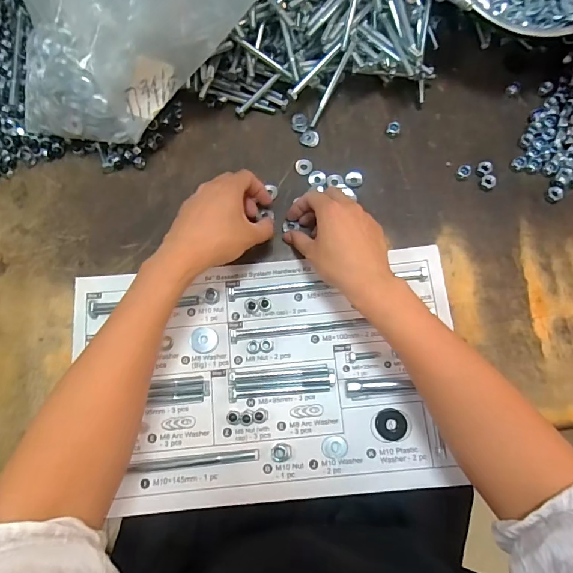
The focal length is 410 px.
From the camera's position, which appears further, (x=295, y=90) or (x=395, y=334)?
(x=295, y=90)

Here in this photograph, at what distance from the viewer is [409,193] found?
47.8cm

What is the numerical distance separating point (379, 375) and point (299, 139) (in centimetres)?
29.1

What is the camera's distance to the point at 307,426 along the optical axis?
1.347 feet

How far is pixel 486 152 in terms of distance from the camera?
48.5 centimetres

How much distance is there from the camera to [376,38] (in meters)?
0.482

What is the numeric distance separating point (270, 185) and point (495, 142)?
0.900ft

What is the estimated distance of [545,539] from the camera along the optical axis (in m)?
0.273

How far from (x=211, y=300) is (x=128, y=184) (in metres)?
0.178

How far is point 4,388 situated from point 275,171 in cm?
38.0

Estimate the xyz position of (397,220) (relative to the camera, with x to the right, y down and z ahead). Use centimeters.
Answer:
(12.7, -7.6, 47.0)

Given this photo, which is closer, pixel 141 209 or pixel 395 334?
pixel 395 334

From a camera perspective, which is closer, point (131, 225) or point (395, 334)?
point (395, 334)

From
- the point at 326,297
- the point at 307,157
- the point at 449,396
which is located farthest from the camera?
the point at 307,157

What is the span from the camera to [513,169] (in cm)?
48.2

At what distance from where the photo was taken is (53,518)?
0.274m

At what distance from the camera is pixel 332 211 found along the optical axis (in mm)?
396

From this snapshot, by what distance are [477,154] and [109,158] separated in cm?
43.6

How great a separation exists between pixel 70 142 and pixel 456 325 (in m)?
0.496

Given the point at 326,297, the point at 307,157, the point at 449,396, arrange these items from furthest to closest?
the point at 307,157 → the point at 326,297 → the point at 449,396

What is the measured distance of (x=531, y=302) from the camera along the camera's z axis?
444 mm

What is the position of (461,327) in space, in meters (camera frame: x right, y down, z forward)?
(0.188, 0.043, 0.439)

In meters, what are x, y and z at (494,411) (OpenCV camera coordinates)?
(0.159, 0.095, 0.312)
